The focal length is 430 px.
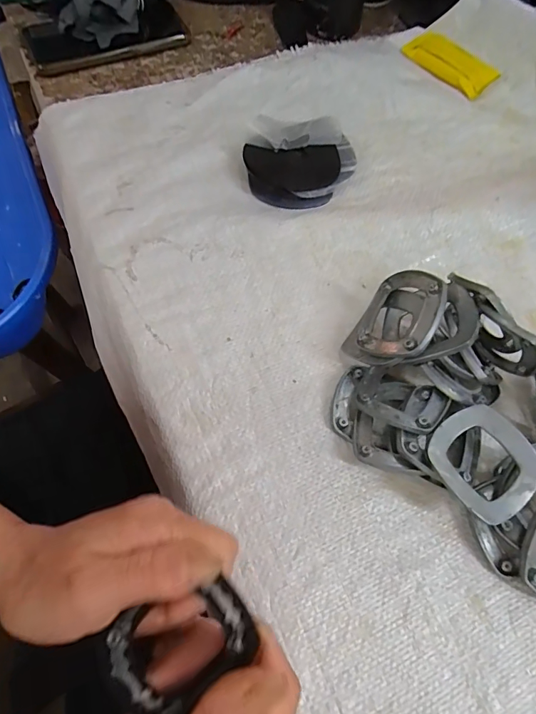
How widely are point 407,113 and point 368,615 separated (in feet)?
1.466

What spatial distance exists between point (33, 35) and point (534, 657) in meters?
0.709

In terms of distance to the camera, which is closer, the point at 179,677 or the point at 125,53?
the point at 179,677

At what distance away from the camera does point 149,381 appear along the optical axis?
30.3 cm

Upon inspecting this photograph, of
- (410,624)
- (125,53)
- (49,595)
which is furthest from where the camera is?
(125,53)

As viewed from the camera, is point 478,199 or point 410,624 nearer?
point 410,624

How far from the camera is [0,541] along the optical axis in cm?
19.7

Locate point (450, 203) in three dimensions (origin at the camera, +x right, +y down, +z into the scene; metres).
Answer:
(0.156, -0.132, 0.366)

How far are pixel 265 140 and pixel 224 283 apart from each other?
0.144m

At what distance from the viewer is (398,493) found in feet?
0.904

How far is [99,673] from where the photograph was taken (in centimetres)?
30.0

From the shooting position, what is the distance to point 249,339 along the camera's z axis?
316 mm

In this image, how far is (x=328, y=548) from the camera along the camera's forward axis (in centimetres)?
25.9

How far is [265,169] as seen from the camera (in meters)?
0.379

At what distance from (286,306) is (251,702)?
0.796ft

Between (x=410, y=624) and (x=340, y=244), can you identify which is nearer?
(x=410, y=624)

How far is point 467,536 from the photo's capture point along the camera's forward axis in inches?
10.41

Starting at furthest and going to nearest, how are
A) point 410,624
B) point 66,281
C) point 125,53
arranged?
point 66,281 → point 125,53 → point 410,624

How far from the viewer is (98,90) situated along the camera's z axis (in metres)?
0.433

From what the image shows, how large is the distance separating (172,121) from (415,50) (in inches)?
11.44

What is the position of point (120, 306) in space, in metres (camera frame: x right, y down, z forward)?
(-0.112, -0.038, 0.325)

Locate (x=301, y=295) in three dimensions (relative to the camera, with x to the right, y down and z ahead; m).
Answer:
(0.027, -0.049, 0.338)

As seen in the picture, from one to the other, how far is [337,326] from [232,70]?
32.1 centimetres
